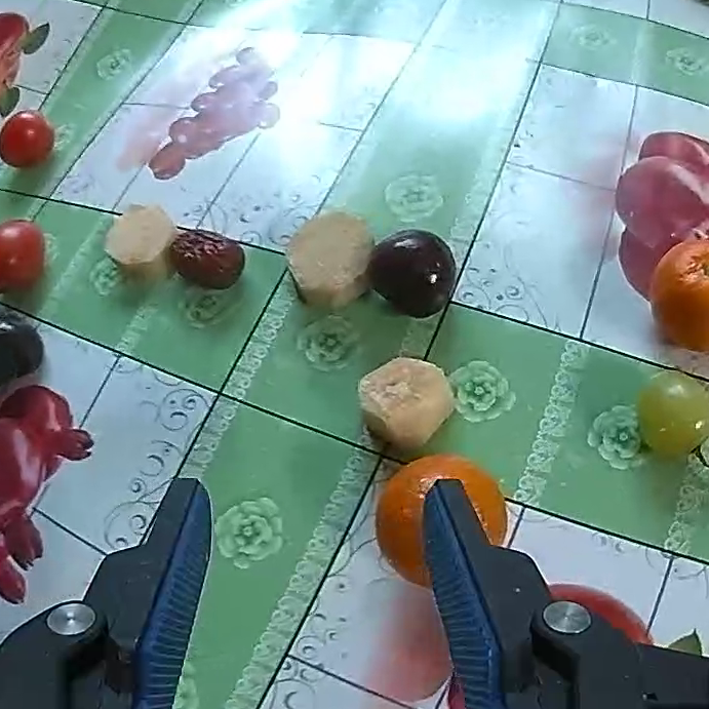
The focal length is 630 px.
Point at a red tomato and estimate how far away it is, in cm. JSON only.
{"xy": [12, 250], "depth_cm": 24.8}
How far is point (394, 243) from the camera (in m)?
0.201
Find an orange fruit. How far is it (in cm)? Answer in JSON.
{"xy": [400, 505], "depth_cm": 15.9}
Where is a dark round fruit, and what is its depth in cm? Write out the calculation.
Position in the image: (411, 264)
Endpoints: (368, 273), (456, 273)
Size in the image = 456 - 368 = 88 px
True size: about 2.8 cm
Depth = focal length * true size / size in the image = 630 * 2.8 / 88 = 20.0 cm
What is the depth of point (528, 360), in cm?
19.7
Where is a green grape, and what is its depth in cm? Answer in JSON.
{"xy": [673, 403], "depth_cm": 16.0}
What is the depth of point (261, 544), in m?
0.189
